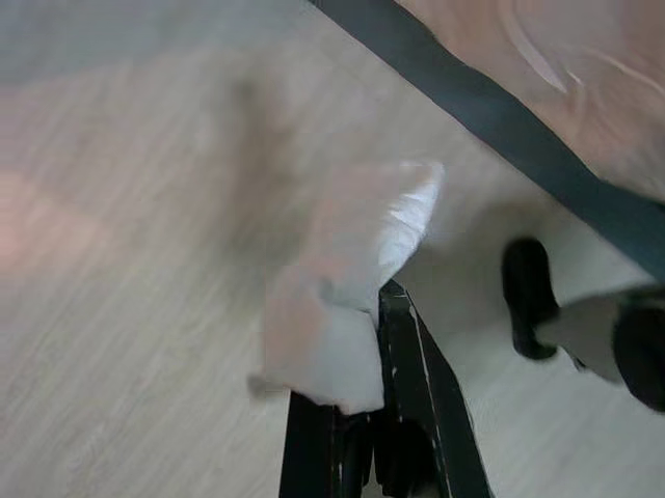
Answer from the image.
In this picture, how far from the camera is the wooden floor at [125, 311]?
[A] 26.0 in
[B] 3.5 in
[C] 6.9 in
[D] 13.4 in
[A]
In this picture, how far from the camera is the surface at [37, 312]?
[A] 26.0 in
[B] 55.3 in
[A]
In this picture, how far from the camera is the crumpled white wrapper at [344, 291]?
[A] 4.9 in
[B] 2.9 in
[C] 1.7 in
[B]
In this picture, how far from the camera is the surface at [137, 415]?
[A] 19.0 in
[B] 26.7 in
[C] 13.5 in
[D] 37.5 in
[B]
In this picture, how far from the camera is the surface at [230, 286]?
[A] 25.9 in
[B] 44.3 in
[A]
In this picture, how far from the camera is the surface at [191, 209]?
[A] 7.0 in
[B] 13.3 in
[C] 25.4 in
[C]
